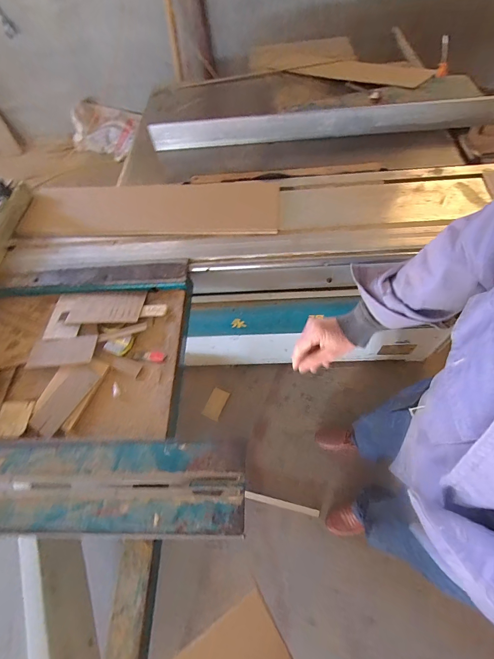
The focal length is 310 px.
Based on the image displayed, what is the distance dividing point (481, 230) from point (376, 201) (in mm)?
569

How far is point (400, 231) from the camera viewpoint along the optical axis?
2.568ft

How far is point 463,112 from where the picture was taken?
896mm

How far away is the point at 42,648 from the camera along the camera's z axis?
0.924m

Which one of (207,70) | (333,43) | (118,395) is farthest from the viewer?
(207,70)

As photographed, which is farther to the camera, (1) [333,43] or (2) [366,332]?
(1) [333,43]

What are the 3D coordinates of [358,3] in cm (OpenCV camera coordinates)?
(63.6, -184.9, 168.2)

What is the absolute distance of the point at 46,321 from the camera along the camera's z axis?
2.457 ft

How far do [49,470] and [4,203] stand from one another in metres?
0.701

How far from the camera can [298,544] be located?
1.187 meters

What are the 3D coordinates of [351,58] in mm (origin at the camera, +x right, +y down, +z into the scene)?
(391, -1007, 1110)

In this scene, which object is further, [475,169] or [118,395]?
[475,169]

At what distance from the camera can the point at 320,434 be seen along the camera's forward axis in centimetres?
128.7

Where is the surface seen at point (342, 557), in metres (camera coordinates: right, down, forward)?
(0.350, 0.833, 1.162)

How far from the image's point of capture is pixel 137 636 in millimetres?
493

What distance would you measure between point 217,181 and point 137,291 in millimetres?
393

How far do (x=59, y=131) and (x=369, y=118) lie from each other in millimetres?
2038

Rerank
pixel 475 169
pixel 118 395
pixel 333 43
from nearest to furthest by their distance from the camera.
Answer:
pixel 118 395 < pixel 475 169 < pixel 333 43

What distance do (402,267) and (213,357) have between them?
40.89 inches

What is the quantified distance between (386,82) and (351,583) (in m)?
1.731

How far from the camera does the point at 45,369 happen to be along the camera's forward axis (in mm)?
695

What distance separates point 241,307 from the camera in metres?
1.013

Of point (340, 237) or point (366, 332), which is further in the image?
point (340, 237)
